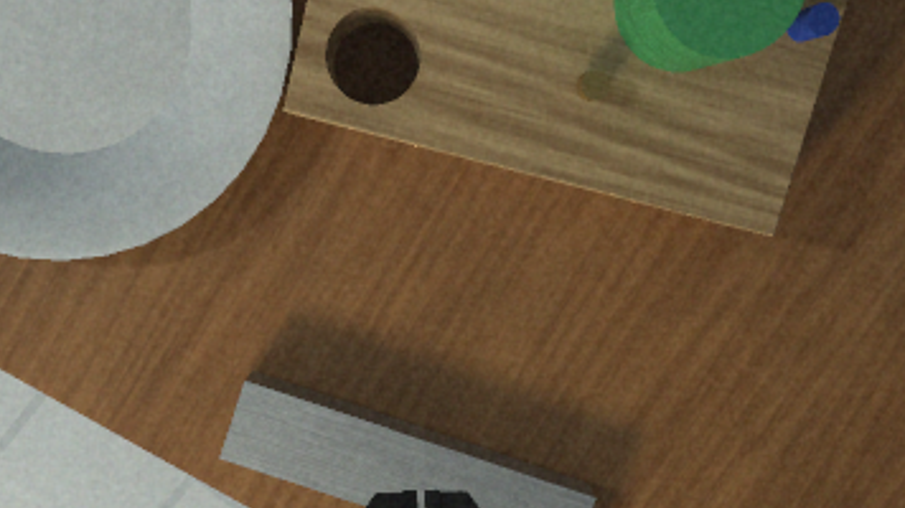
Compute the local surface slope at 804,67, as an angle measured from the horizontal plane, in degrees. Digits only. 0
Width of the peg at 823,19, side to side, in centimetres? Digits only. 0.9
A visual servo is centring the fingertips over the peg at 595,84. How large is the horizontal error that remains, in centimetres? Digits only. 8.8
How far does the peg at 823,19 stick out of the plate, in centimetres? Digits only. 1.6
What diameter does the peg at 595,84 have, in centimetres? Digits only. 0.9
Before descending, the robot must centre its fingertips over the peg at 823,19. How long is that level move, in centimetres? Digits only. 14.7
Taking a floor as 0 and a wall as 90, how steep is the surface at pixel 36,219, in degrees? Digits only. 24
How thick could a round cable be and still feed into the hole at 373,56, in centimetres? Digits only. 2.9
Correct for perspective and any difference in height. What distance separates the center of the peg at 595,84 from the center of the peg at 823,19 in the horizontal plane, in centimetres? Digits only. 6.6
